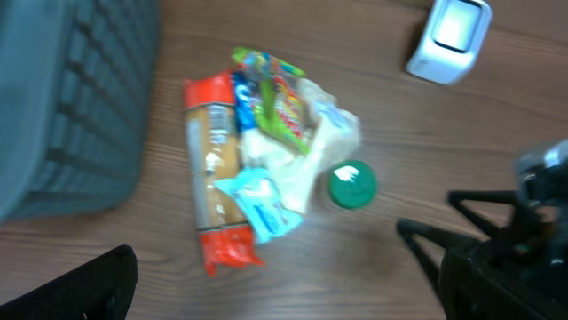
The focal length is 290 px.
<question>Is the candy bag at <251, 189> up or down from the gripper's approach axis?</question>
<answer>down</answer>
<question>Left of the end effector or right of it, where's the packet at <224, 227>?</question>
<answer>left</answer>
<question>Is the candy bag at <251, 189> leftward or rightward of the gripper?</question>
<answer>left</answer>
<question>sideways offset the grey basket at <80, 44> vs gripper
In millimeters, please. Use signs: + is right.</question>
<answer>-168</answer>
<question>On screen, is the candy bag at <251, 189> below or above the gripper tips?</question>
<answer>Above</answer>
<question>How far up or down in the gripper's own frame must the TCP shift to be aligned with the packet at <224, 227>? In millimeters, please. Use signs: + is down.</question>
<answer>179</answer>
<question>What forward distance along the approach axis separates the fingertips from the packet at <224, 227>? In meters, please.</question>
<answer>0.239</answer>
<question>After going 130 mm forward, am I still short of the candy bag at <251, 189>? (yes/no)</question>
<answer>Yes</answer>
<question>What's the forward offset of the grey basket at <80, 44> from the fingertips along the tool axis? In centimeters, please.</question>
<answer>18.2</answer>
